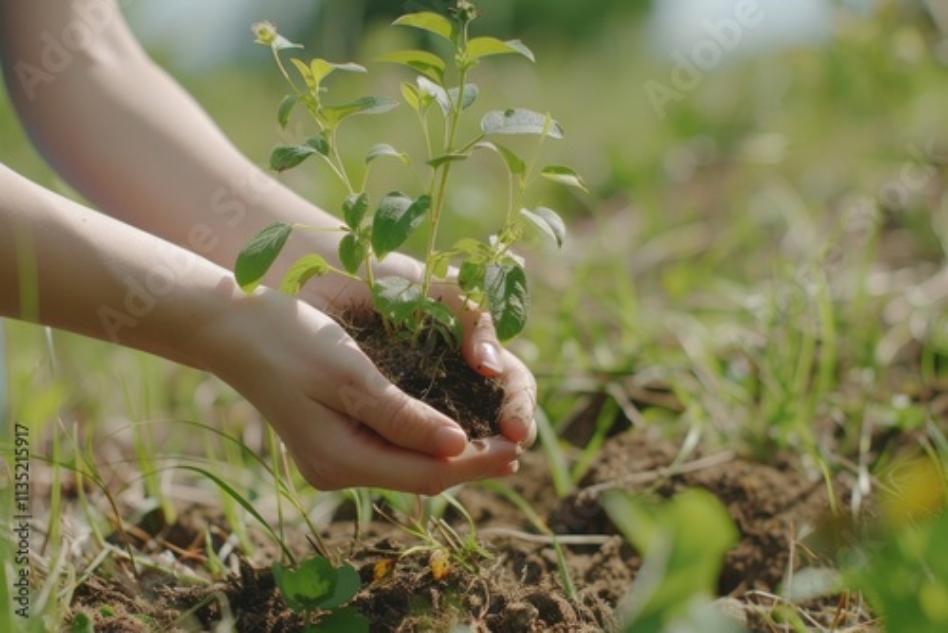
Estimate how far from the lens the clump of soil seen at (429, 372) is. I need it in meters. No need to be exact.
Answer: 0.89 m
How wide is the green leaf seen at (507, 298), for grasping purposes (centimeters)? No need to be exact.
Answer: 2 cm
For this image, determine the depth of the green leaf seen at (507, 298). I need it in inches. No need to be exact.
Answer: 33 in
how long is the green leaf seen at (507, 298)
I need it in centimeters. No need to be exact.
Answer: 4 cm
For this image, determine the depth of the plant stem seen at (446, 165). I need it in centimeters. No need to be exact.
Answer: 86 cm
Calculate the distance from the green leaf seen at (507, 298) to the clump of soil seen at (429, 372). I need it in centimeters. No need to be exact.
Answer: 8 cm
